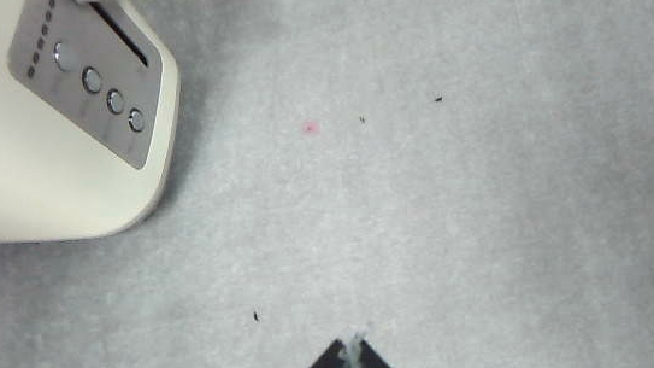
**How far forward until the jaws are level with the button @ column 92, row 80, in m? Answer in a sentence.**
The remaining forward travel before the fingers are even with the button @ column 92, row 80 is 0.182 meters.

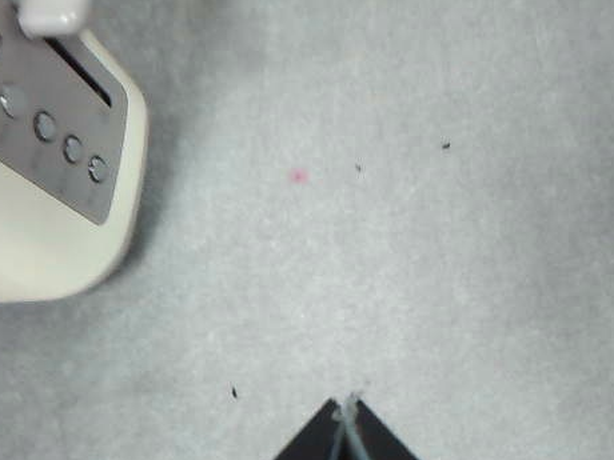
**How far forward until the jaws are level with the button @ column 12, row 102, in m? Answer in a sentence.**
The remaining forward travel before the fingers are even with the button @ column 12, row 102 is 0.148 meters.

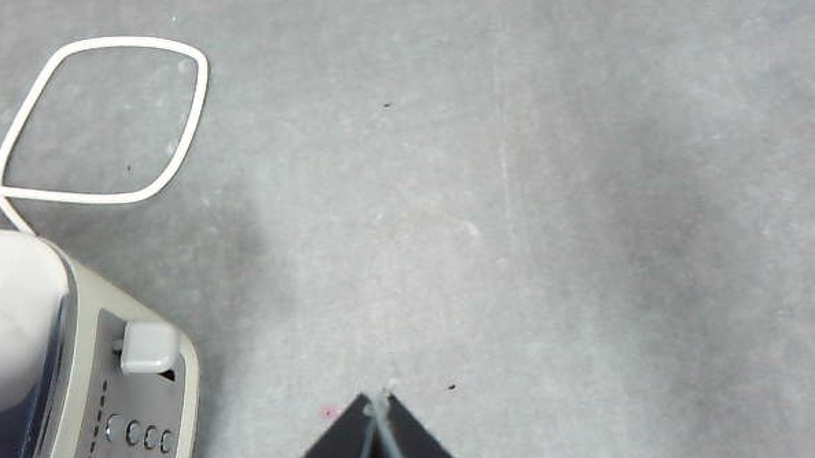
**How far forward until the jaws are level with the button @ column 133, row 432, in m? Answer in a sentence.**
The remaining forward travel before the fingers are even with the button @ column 133, row 432 is 0.174 meters.

